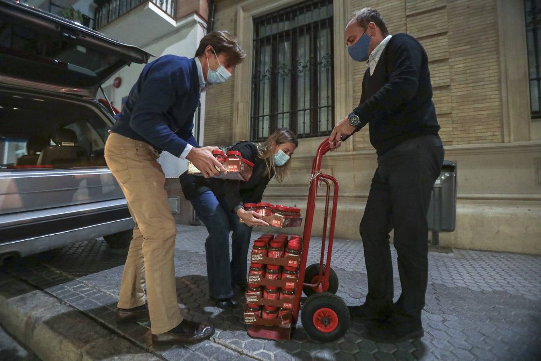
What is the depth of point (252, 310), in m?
1.696
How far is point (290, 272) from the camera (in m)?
1.664
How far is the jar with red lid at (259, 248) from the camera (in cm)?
172.1
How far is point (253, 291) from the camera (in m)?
1.698
